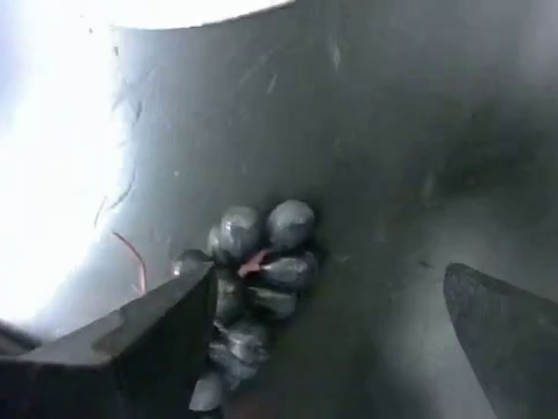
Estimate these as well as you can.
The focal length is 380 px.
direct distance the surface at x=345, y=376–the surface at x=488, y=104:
125 millimetres
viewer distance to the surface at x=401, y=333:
151 millimetres
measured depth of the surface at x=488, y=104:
121 millimetres
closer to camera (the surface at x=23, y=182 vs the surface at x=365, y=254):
the surface at x=365, y=254
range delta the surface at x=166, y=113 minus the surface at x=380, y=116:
34 millimetres
